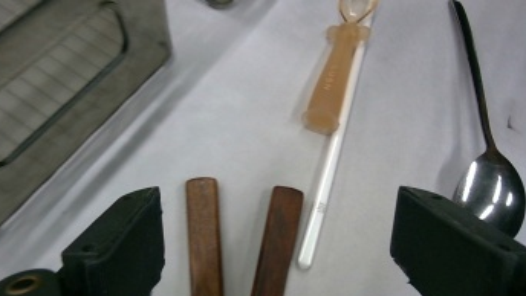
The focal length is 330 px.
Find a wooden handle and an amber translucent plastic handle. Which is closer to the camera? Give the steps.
Wooden handle: at (285, 211), depth: about 16.3 cm
Amber translucent plastic handle: at (347, 34), depth: about 20.9 cm
Compare the depths: 16.3 < 20.9
Closer to the camera: wooden handle
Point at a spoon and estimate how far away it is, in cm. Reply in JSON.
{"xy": [490, 193], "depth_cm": 17.1}
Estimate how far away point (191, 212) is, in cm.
15.9
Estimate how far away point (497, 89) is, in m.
0.216
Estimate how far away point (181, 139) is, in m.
0.184
